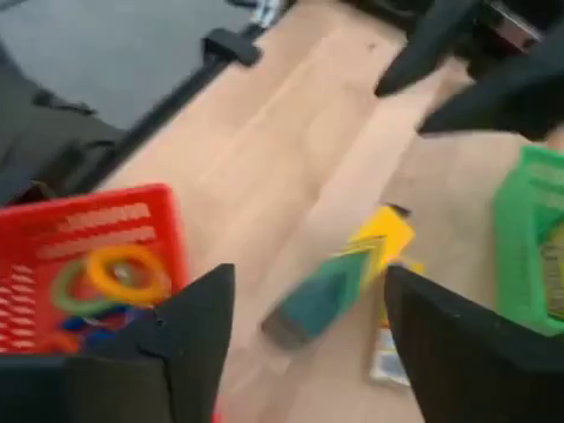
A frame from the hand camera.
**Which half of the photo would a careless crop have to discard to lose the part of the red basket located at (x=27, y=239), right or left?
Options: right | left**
left

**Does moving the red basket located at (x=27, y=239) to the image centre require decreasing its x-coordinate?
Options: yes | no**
no

